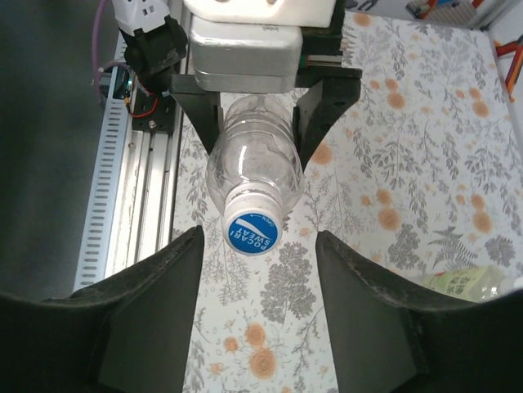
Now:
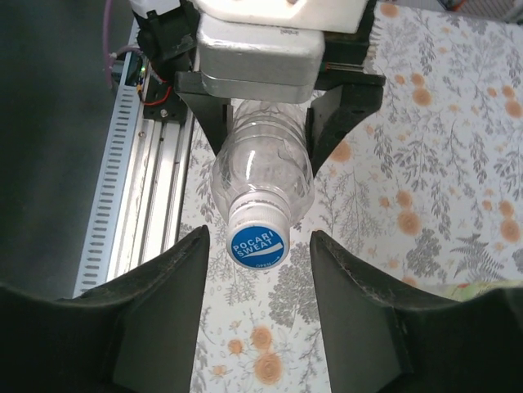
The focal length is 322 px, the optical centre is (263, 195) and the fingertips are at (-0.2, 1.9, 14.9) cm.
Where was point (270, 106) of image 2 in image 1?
[257, 106]
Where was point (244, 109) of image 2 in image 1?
[234, 110]
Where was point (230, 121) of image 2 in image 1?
[221, 122]
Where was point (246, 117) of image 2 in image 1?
[236, 117]
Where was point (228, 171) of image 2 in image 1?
[222, 166]
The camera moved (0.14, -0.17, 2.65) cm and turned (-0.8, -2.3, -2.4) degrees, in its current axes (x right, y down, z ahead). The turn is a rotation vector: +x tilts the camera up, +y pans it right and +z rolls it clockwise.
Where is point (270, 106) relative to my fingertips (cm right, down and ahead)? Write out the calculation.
In image 1: (257, 106)
Lens distortion: small
Without the rotation = (257, 106) rotated by (0.8, 2.3, 2.4) degrees = (274, 101)
Disparity in y = 101 - 106 = -5 px, too small to triangulate
Depth by eye ≈ 22.4 cm
Right of the camera = (x - centre x) × depth / focal length = (270 - 263) × 22.4 / 322 = 0.5 cm
Down from the camera = (y - centre y) × depth / focal length = (106 - 195) × 22.4 / 322 = -6.2 cm
From the fingertips = (right, down, depth) - fingertips = (0.5, -6.2, 22.4) - (-0.2, 1.9, 14.9) = (0.7, -8.1, 7.5) cm
Between the fingers? no
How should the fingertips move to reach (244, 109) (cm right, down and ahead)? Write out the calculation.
In image 1: (234, 110)
Lens distortion: small
Without the rotation = (234, 110) rotated by (0.8, 2.3, 2.4) degrees = (251, 105)
Disparity in x = 251 - 244 = 7 px, too small to triangulate
Depth by eye ≈ 22.9 cm
Right of the camera = (x - centre x) × depth / focal length = (244 - 263) × 22.9 / 322 = -1.4 cm
Down from the camera = (y - centre y) × depth / focal length = (109 - 195) × 22.9 / 322 = -6.1 cm
From the fingertips = (right, down, depth) - fingertips = (-1.4, -6.1, 22.9) - (-0.2, 1.9, 14.9) = (-1.2, -8.0, 8.0) cm
Between the fingers? no
